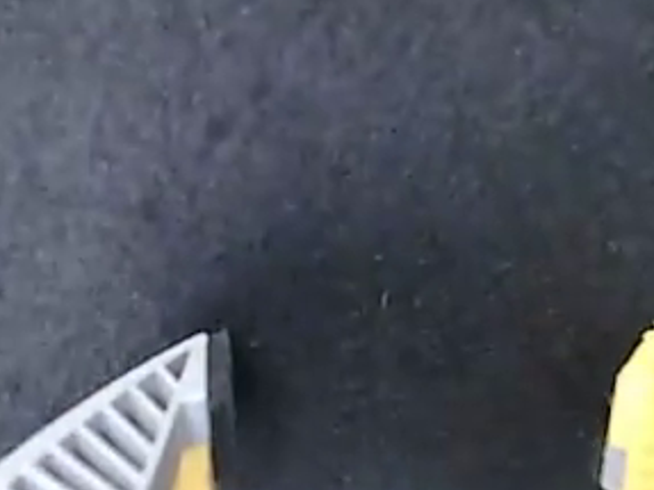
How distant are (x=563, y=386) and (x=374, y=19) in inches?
2.30

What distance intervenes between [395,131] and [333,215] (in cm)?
1.5

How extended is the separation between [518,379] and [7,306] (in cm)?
7.6

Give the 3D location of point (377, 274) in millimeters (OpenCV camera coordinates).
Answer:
(7, 4, 147)

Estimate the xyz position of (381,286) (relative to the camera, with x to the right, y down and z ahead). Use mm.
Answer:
(8, 6, 148)

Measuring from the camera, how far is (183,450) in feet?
0.386

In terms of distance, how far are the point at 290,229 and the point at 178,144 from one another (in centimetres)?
2.0

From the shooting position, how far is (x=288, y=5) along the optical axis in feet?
0.460

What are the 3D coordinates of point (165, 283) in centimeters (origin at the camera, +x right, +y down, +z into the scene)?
(-2.4, 0.6, 15.0)

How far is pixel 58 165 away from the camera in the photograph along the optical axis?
147 mm

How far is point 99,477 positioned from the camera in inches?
4.18

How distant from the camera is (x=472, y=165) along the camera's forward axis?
0.469 feet

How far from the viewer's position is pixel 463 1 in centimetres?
13.8

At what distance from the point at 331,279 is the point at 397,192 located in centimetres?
1.6

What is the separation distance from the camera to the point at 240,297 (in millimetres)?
149

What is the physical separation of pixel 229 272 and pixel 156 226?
1.2 cm

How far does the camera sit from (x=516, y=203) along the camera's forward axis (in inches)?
5.65

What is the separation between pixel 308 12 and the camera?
140 mm
